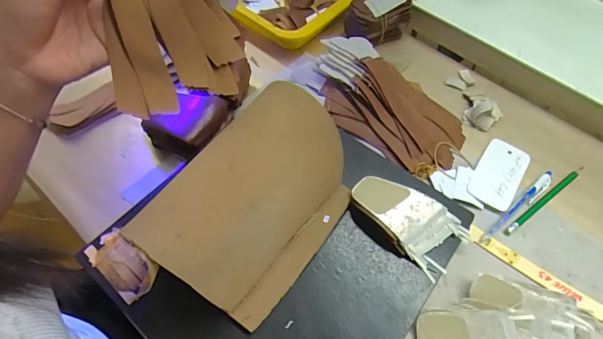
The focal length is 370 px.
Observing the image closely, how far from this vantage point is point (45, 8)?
0.255 meters

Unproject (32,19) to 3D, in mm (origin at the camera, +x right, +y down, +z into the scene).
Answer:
(-179, -101, 256)

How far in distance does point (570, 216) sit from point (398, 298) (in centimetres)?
23.4

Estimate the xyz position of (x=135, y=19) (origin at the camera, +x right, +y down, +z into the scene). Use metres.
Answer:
(-0.125, -0.113, 0.284)

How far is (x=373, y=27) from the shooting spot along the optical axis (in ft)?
1.735

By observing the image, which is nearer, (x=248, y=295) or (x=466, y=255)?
(x=248, y=295)

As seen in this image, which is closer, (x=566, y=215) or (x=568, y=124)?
(x=566, y=215)

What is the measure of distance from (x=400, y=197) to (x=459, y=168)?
11.9cm

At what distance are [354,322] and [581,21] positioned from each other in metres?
0.586

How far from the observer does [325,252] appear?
0.384 meters

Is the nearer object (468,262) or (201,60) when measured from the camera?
(201,60)

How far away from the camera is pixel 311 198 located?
0.360m

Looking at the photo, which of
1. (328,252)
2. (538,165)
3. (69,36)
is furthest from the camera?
(538,165)

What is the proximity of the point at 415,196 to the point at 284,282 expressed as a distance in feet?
0.522

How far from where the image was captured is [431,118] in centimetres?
47.4

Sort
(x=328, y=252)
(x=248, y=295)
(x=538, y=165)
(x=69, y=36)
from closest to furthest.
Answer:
(x=69, y=36) < (x=248, y=295) < (x=328, y=252) < (x=538, y=165)

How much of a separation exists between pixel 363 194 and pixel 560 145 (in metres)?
0.286

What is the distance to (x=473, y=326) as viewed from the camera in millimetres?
333

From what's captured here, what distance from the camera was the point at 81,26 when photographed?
0.935ft

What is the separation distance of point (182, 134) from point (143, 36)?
0.488 ft

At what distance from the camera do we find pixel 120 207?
43.8cm

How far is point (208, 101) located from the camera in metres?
0.448

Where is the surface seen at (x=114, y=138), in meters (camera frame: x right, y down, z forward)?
(-0.246, -0.041, 0.495)
